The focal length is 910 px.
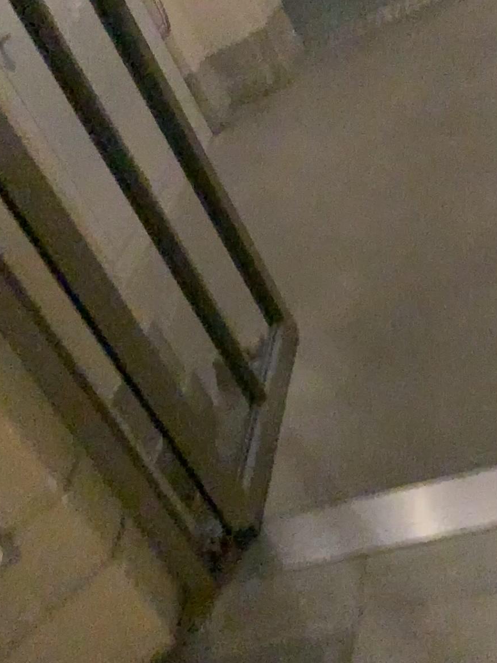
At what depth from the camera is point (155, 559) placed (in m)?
1.83

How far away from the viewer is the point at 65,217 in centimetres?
171

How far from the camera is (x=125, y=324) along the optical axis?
177 cm

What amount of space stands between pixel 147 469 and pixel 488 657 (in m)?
0.84

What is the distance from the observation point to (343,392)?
2.28 metres

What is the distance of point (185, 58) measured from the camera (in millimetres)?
4923

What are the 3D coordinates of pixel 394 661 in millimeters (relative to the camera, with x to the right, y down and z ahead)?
(247, 558, 1522)

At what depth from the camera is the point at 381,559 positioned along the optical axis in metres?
1.74

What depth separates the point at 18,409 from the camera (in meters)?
1.61

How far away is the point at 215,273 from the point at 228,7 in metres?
2.79

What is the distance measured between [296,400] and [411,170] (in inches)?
51.9

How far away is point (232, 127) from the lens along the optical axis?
4748 mm

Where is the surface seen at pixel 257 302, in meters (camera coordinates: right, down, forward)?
(0.03, -0.08, 2.52)

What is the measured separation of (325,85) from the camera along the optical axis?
4728 millimetres

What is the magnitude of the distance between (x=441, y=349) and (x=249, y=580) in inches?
30.0

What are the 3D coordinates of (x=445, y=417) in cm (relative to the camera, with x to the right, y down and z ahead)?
(44, 19, 200)
